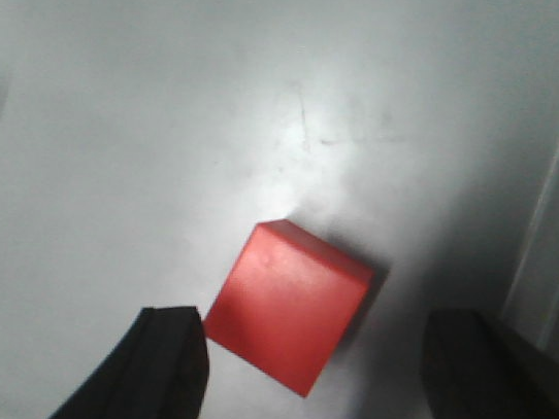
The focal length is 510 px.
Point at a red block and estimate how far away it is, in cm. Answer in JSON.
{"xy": [290, 298], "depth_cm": 13.3}
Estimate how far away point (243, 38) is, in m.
0.169
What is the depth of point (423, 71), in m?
0.162
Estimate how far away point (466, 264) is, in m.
0.164
